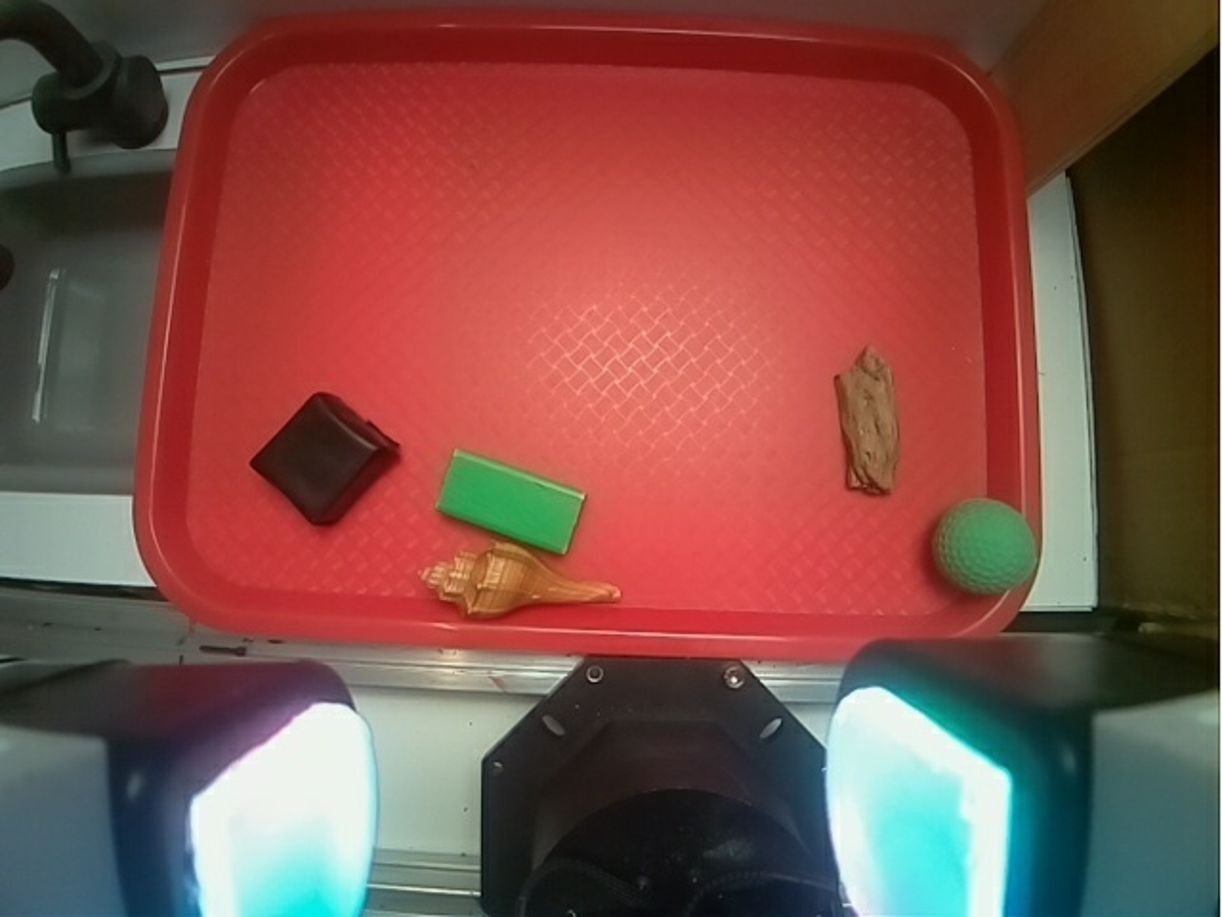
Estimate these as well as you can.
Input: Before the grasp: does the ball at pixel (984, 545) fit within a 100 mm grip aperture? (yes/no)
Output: yes
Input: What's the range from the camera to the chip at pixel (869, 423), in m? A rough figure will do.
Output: 0.29 m
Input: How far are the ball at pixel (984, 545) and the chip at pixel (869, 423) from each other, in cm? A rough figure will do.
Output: 7 cm
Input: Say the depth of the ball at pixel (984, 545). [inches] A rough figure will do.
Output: 10 in
